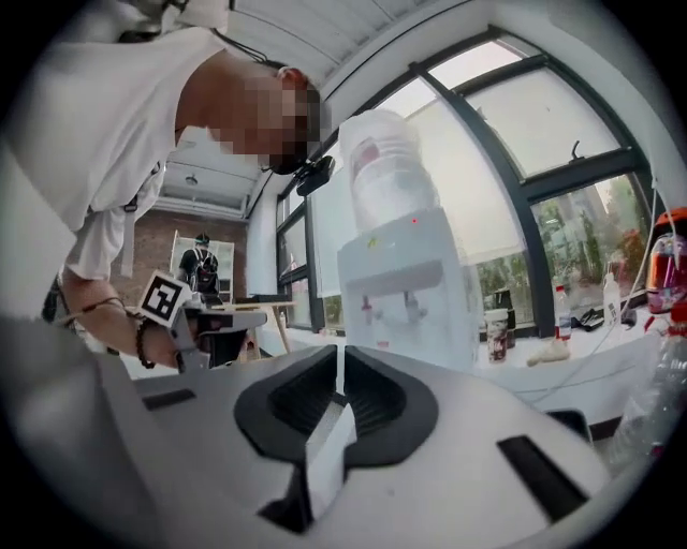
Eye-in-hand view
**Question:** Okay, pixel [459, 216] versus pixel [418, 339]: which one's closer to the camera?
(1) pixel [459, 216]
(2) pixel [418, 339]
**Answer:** (2) pixel [418, 339]

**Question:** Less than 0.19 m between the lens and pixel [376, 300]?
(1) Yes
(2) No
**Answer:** (2) No

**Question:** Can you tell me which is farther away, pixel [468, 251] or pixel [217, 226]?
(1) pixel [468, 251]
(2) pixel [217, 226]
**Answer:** (2) pixel [217, 226]

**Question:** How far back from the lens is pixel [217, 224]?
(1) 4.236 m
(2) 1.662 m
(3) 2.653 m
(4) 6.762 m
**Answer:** (3) 2.653 m

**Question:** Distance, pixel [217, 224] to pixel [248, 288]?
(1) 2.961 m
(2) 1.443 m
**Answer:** (2) 1.443 m

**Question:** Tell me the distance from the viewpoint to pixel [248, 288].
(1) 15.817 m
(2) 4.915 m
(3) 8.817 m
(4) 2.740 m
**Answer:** (4) 2.740 m

